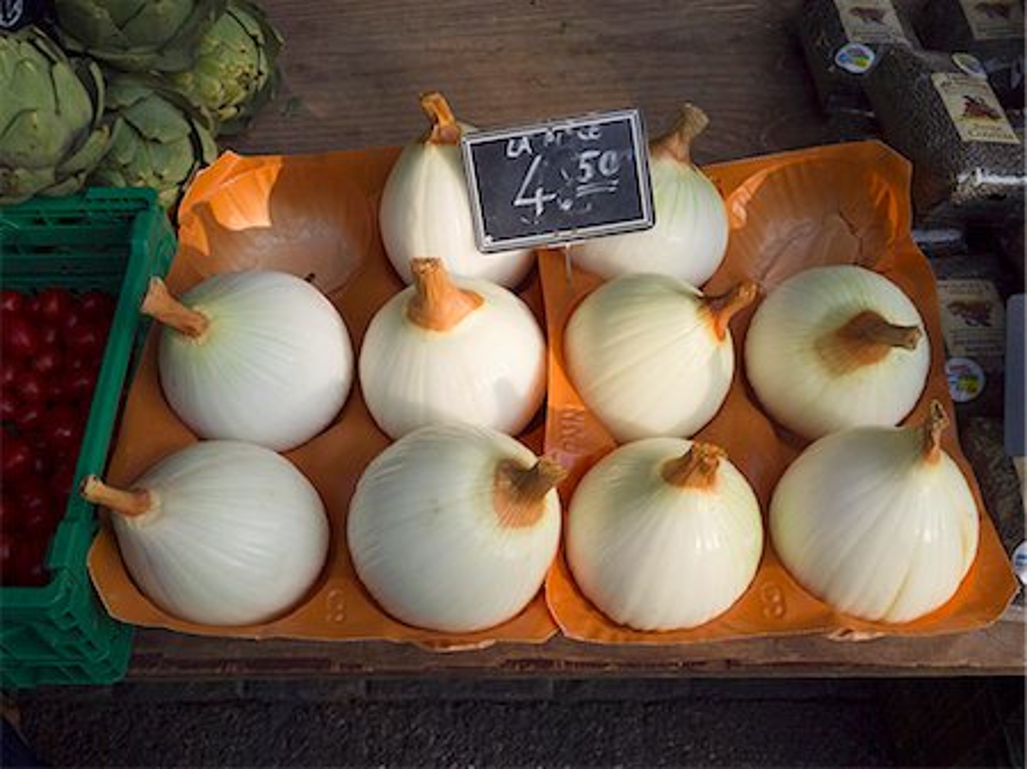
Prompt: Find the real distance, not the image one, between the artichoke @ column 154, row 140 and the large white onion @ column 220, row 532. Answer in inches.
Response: 12.2

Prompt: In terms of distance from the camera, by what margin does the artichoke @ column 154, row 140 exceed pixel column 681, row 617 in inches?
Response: 7.2

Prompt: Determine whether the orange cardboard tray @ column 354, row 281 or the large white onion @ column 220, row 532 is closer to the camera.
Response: large white onion

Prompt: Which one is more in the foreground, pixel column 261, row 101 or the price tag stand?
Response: price tag stand

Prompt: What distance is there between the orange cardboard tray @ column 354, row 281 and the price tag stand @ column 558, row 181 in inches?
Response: 6.3

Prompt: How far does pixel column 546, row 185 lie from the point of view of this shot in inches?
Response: 35.4

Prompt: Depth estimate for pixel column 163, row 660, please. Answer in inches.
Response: 37.4

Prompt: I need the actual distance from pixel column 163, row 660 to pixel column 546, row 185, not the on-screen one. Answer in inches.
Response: 13.5

